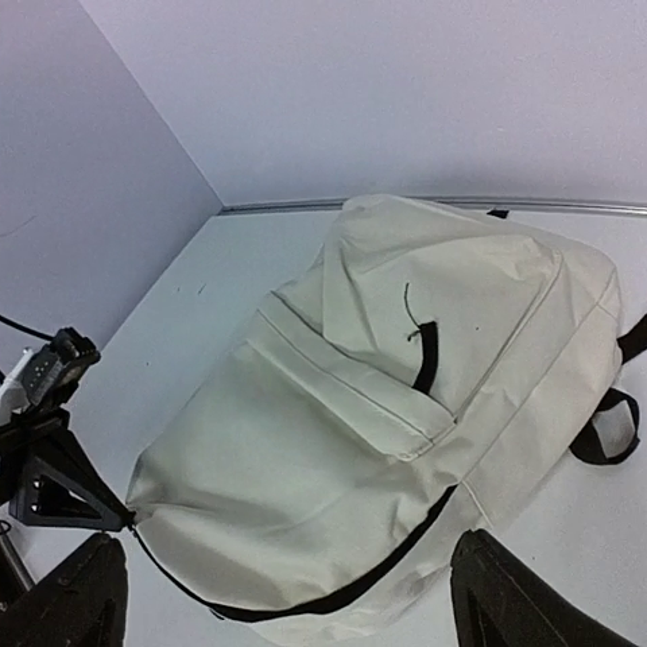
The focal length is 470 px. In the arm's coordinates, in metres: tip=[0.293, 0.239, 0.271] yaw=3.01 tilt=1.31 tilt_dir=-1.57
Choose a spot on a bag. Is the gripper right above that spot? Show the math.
Bag: pixel (401, 394)
Spot straight below the gripper: (469, 643)
Offset right in the image ≈ 0.005 m, after correcting for the viewing angle (in raw pixels, the point is left of the landing spot)
Offset up in the image ≈ 0.131 m
Image right, in the arm's axes = (cos(yaw), sin(yaw)) = (cos(3.01), sin(3.01)) = (-0.991, 0.131)
Image up, in the arm's axes = (-sin(yaw), cos(yaw)) = (-0.131, -0.991)
Move = offset right × image right + offset up × image up = 0.005 × (-0.991, 0.131) + 0.131 × (-0.131, -0.991) = (-0.022, -0.129) m
New position = tip + move = (0.293, 0.239) + (-0.022, -0.129) = (0.271, 0.110) m
Length of the move = √((-0.022)² + (-0.129)²) = 0.131 m
Lined up (within 0.02 m)? 0.131 ≥ 0.02, so no
